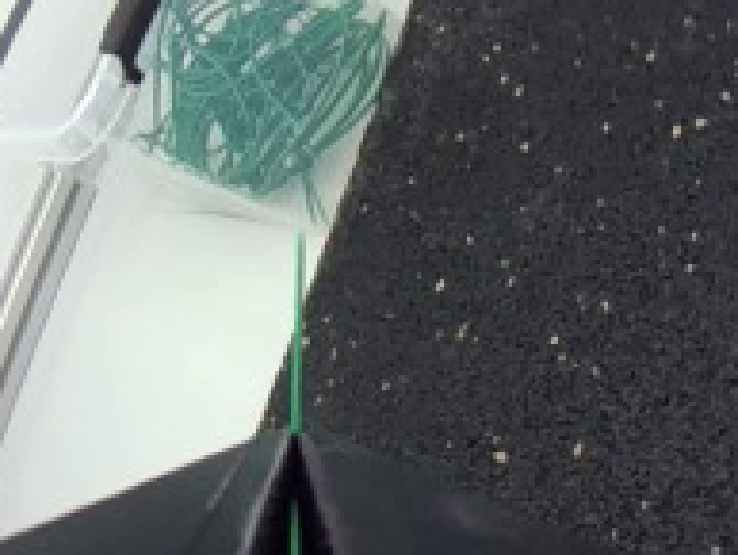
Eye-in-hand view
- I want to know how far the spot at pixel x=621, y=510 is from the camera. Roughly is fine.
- Roughly 30 centimeters from the viewpoint.
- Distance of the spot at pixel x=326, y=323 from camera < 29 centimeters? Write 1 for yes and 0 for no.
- 0
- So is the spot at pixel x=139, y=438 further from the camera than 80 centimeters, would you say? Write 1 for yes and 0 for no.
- 0
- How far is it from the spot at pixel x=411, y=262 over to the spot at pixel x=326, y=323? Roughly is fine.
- Roughly 6 centimeters in a straight line.
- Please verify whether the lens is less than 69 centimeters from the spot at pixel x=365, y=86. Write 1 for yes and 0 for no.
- 1
